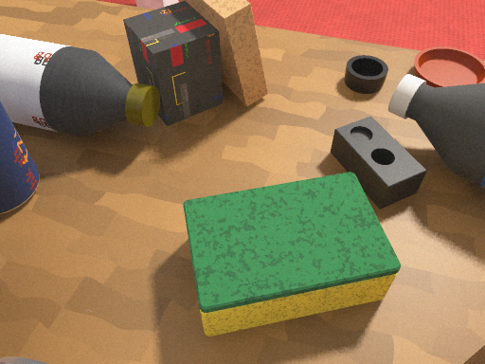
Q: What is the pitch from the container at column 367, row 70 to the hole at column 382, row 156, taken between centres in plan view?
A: about 11.4 cm
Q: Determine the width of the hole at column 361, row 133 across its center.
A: about 1.6 cm
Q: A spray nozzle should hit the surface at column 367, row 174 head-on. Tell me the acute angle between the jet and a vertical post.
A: about 90°
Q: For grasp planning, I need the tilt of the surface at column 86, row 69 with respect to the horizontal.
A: about 31°
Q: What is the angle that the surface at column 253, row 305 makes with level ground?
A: about 90°
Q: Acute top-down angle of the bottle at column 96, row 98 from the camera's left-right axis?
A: about 17°
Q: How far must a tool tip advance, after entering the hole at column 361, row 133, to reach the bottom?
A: about 0.4 cm
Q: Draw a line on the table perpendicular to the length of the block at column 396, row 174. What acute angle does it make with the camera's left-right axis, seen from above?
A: about 25°
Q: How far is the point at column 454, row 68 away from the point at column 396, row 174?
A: about 17.2 cm
